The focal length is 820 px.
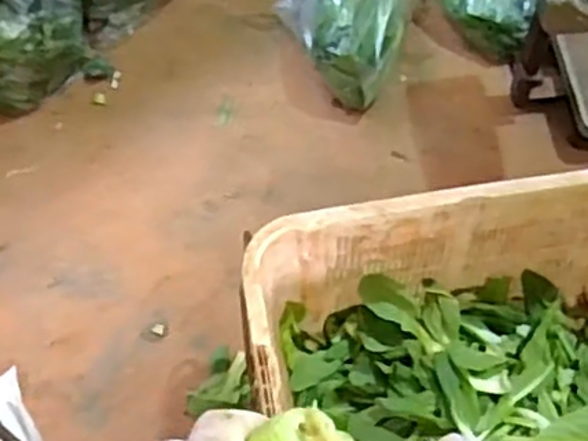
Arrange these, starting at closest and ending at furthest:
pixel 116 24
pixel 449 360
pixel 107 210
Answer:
pixel 449 360 → pixel 107 210 → pixel 116 24

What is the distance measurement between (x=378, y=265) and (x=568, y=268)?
0.336 meters

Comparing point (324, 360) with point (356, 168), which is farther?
point (356, 168)

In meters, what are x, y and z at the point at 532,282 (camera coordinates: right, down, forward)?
(0.405, 0.105, 1.368)

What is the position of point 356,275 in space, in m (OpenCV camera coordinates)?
(0.104, 0.091, 1.350)

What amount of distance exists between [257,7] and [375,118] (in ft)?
1.190

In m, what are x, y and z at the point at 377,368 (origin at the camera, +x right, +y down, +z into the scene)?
(0.129, 0.231, 1.259)

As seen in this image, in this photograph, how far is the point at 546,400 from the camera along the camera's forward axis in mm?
1235

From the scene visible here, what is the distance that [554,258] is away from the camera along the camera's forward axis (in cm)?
134.5

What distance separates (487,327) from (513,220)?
21.8cm

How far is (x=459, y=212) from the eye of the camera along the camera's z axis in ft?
3.920

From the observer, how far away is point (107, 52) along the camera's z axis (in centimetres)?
174.2

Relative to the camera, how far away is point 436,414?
1.215 m

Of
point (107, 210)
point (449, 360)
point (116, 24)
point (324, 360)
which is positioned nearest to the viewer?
point (449, 360)

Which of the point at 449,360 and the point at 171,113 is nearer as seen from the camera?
the point at 449,360

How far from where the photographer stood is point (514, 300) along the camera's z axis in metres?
1.385

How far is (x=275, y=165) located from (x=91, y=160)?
361 millimetres

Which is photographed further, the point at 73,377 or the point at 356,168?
the point at 356,168

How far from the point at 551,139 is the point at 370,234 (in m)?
0.604

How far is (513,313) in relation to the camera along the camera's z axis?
1370mm

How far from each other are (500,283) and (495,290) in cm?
1.5

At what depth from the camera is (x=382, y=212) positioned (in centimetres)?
116.9

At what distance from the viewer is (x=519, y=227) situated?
1254 mm
